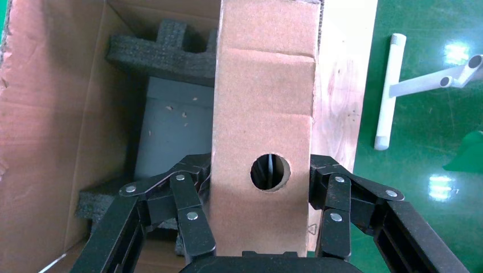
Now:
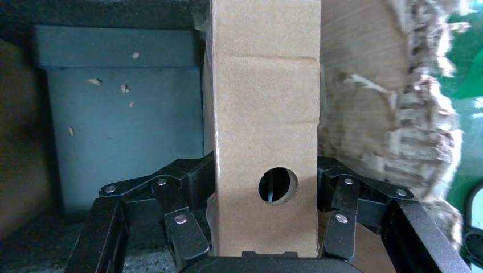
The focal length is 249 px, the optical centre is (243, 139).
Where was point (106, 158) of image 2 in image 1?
[164, 152]
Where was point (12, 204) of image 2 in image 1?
[113, 165]
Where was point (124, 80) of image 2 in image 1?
[185, 110]
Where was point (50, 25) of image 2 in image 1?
[156, 77]
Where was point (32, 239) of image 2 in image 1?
[118, 186]
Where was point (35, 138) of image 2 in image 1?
[131, 133]
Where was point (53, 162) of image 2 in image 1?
[136, 148]
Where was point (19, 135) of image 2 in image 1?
[125, 130]
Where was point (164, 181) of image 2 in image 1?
on the gripper
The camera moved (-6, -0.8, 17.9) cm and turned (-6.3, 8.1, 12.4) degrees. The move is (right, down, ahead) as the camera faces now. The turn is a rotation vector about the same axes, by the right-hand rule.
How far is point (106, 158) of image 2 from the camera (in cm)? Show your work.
Match in image 1: (164, 152)
Lens distortion: small
Corrected for the turn = (164, 152) rotated by (6.3, -8.1, -12.4) degrees = (126, 146)
Shift in x = 126 - 106 = 20 px
Pixels from centre = 126 - 243 = -117 px
Depth = (focal length × move right - pixels from centre × move ahead) / shift = (249 × (-6) - (-117) × 17.9) / 20 = (-1494 - (-2094.3)) / 20 = 600.3 / 20 = 30.0 cm
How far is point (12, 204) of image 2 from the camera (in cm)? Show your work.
Match in image 1: (113, 165)
Lens distortion: small
Corrected for the turn = (113, 165) rotated by (6.3, -8.1, -12.4) degrees = (73, 172)
Shift in x = 73 - 12 = 61 px
Pixels from centre = 73 - 243 = -170 px
Depth = (focal length × move right - pixels from centre × move ahead) / shift = (249 × (-6) - (-170) × 17.9) / 61 = (-1494 - (-3043)) / 61 = 1549 / 61 = 25.4 cm
